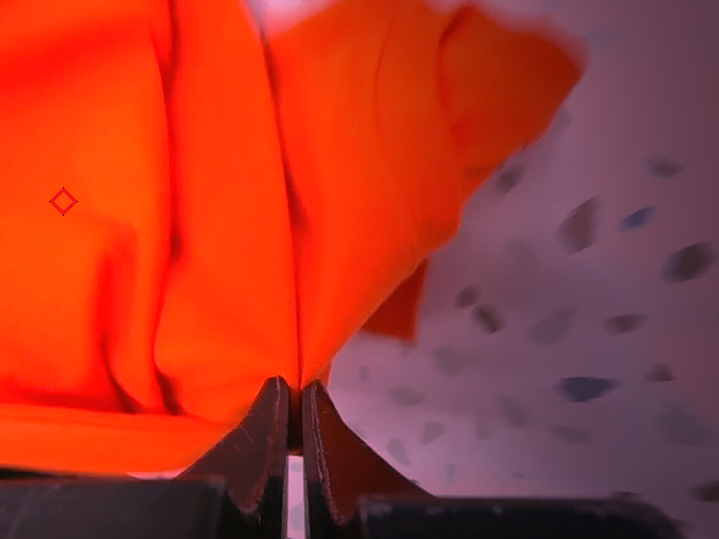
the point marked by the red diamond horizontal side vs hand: left
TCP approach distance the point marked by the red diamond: 0.097 meters
